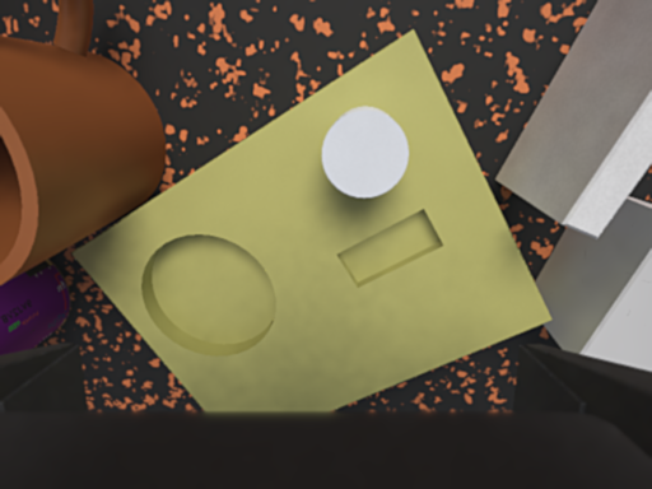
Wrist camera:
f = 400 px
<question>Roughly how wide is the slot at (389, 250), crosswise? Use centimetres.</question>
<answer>1.6</answer>
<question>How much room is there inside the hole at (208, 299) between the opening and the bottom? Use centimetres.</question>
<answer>0.9</answer>
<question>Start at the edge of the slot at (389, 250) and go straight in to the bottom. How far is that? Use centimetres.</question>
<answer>0.5</answer>
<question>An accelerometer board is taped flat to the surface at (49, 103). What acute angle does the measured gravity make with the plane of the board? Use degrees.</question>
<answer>1</answer>
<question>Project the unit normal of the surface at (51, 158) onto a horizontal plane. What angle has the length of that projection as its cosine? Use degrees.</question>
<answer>1</answer>
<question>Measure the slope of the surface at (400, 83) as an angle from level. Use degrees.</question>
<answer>0</answer>
